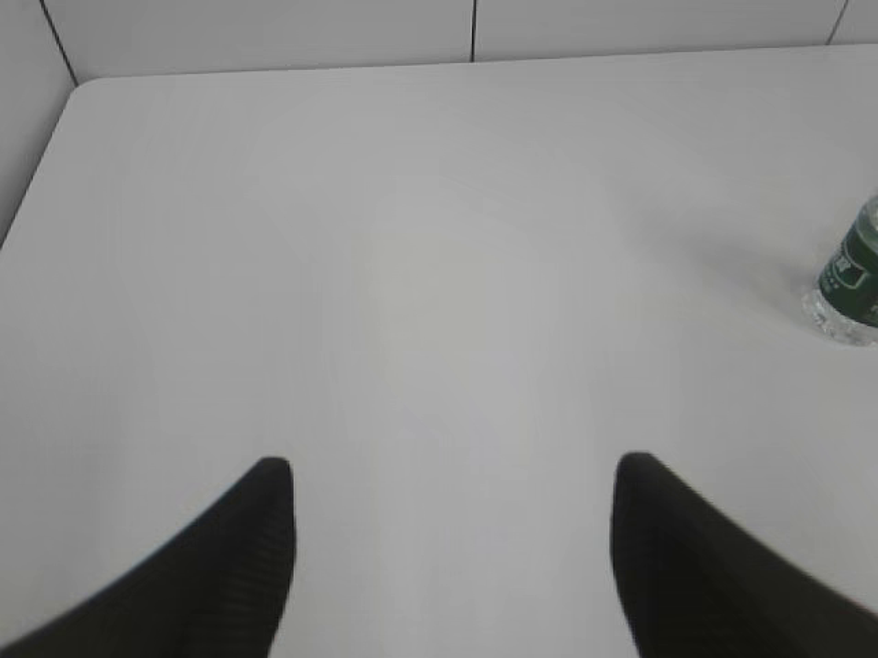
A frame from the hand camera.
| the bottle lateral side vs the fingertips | right |
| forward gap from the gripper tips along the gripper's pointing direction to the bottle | 323 millimetres |
